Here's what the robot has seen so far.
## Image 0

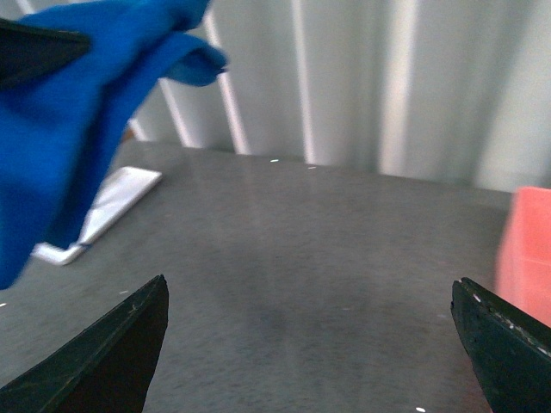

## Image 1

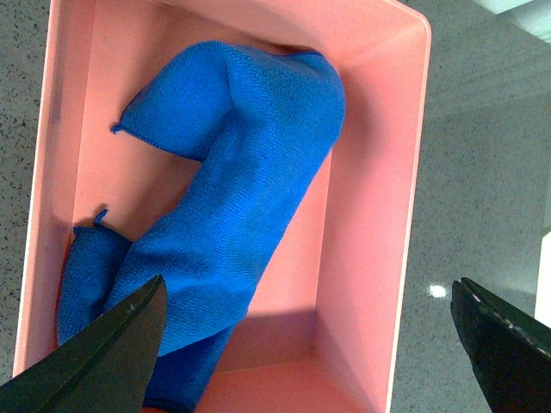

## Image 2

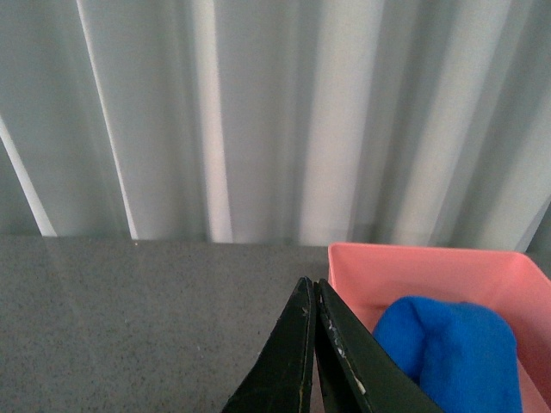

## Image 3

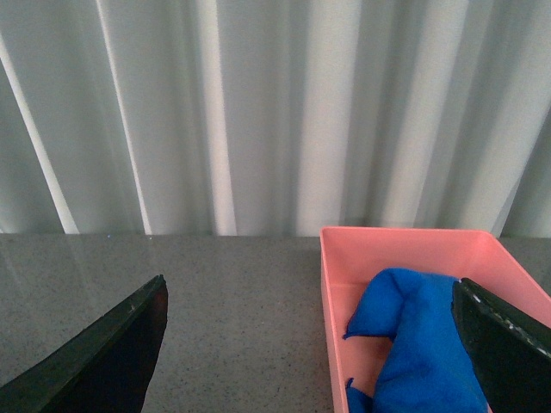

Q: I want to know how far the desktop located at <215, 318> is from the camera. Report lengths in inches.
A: 19.3 in
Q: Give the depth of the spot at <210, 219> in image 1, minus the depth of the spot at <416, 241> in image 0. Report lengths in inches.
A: -10.4 in
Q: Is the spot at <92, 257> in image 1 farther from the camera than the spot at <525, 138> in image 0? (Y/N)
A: N
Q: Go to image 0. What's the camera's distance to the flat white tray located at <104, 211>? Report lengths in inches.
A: 25.3 in
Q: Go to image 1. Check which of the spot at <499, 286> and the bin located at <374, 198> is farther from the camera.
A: the spot at <499, 286>
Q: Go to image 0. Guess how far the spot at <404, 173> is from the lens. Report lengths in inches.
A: 24.0 in
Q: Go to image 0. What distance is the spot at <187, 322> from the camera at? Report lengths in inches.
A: 17.3 in
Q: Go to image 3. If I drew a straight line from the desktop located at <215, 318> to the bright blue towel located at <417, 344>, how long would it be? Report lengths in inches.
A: 10.6 in
